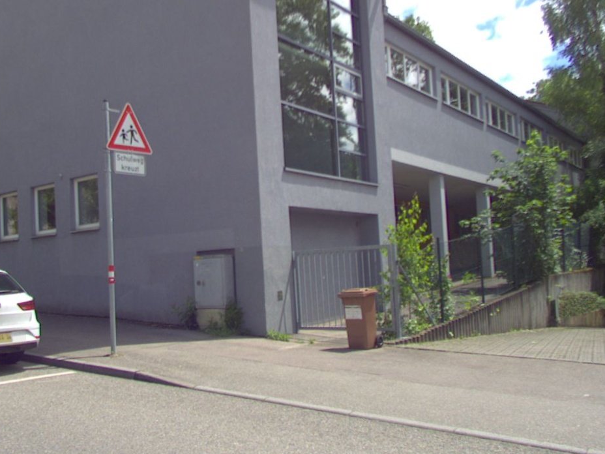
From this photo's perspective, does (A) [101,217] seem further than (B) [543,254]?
No

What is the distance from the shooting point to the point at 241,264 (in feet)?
39.0

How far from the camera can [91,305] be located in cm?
1401

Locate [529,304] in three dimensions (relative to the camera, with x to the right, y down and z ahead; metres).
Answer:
(5.62, 1.91, 17.65)

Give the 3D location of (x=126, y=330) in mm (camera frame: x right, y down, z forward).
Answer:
(-3301, 1892, 11840)

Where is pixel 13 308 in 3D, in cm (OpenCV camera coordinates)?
(-383, 106, 815)

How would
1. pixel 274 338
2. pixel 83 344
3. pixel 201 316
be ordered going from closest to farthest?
1. pixel 83 344
2. pixel 274 338
3. pixel 201 316

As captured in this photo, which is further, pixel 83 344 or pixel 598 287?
pixel 598 287

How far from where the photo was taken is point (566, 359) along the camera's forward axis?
904 centimetres

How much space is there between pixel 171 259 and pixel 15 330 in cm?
496

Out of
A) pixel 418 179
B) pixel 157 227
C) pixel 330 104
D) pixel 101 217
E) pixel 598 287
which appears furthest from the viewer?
pixel 598 287

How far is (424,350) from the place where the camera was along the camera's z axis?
9.64 m

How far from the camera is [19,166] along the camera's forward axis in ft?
51.3

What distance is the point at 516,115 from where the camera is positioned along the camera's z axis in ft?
91.4

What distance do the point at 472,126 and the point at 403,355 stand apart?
598 inches

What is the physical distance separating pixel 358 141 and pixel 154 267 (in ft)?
19.6

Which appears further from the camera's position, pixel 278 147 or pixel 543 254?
pixel 543 254

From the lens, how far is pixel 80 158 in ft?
47.1

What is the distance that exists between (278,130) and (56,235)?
6.18m

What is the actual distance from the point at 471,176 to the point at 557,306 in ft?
16.7

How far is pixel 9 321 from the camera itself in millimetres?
8083

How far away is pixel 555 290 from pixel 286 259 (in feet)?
33.7

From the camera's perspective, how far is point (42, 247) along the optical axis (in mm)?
15062
